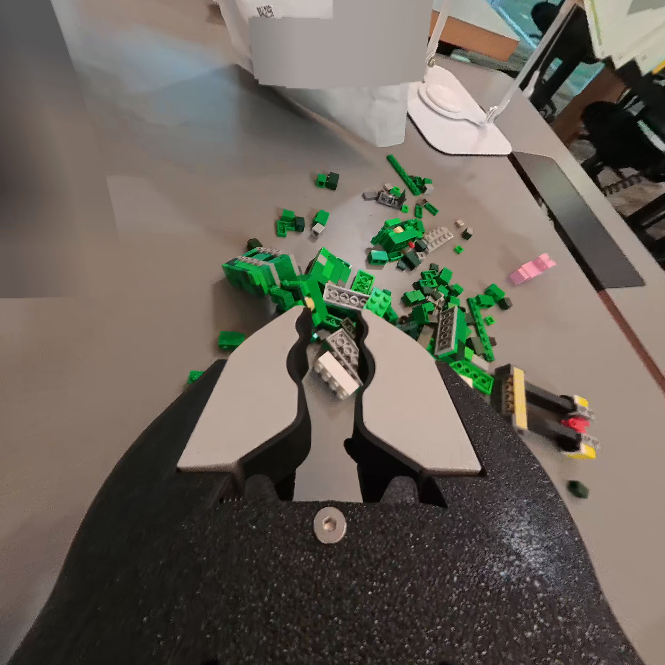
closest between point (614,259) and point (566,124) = point (614,259)
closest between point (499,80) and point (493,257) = point (493,257)
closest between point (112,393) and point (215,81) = point (112,393)
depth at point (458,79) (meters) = 0.50
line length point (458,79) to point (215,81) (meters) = 0.44
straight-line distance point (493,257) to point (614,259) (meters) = 0.22
